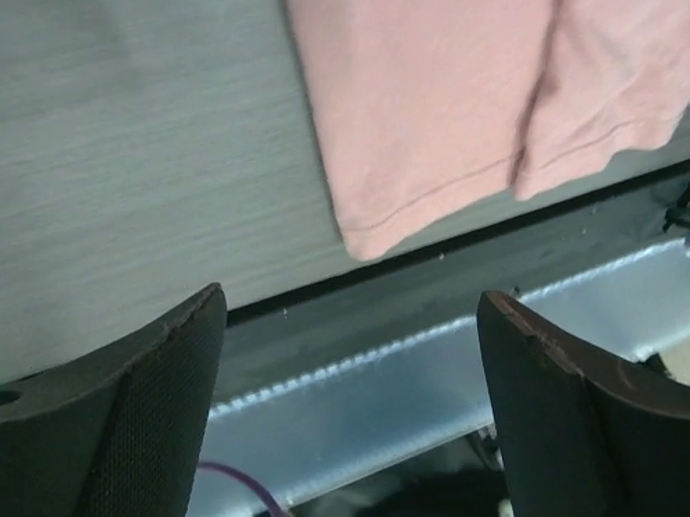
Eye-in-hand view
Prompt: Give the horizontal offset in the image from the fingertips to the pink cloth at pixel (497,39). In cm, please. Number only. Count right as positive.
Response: +5.7

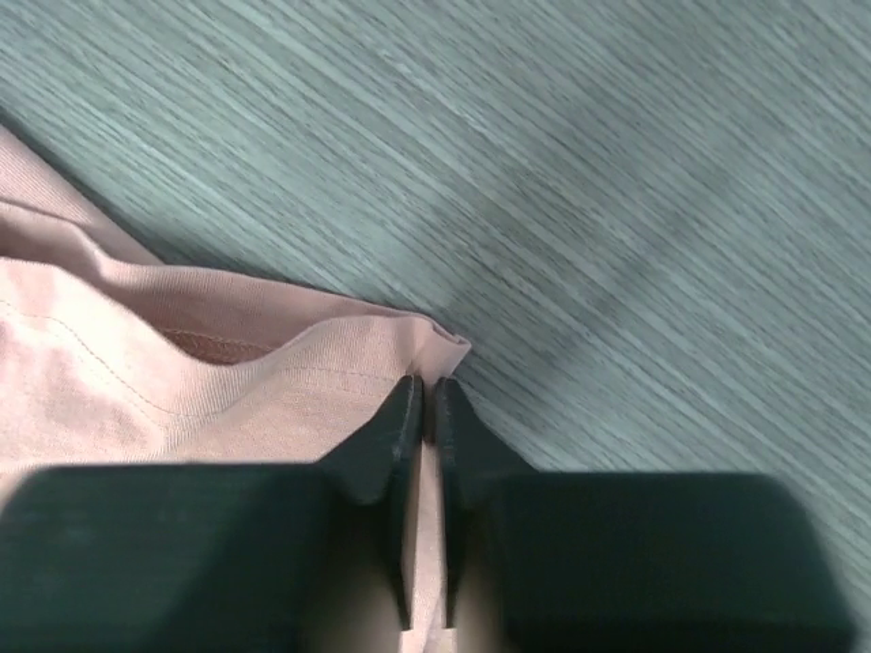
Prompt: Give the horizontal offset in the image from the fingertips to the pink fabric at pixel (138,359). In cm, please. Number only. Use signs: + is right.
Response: -7.9

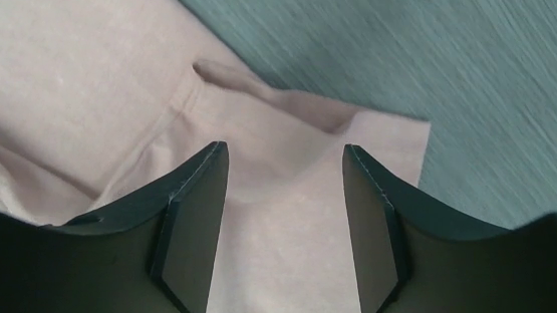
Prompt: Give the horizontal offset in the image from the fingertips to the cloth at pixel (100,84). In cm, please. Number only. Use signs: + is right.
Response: -10.3

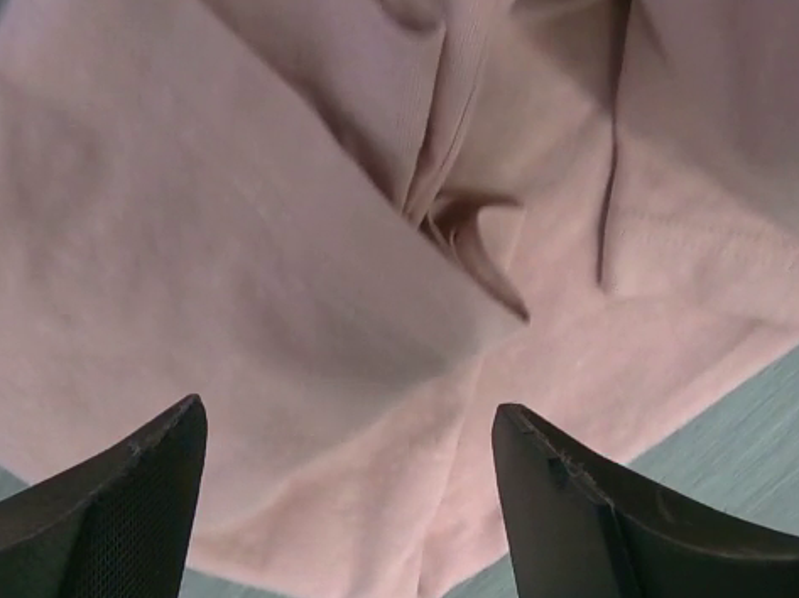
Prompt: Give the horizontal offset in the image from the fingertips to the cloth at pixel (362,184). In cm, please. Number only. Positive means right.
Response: +0.2

